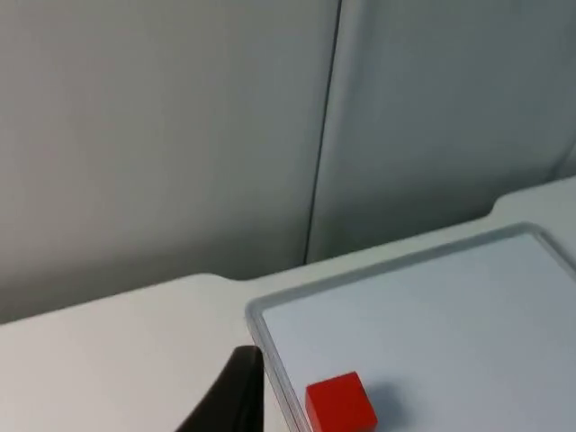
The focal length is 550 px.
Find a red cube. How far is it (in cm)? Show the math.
Location: (341, 406)
Endpoints: (308, 417), (368, 399)
Size in the image = √((368 - 308)² + (417 - 399)²) = 63 px
True size ≈ 5.8 cm
Distance from the camera = focal length · true size / size in the image = 550 · 5.8 / 63 = 50.6 cm
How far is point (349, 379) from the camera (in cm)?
50.3
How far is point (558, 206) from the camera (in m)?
0.770
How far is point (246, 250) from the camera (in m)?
0.703
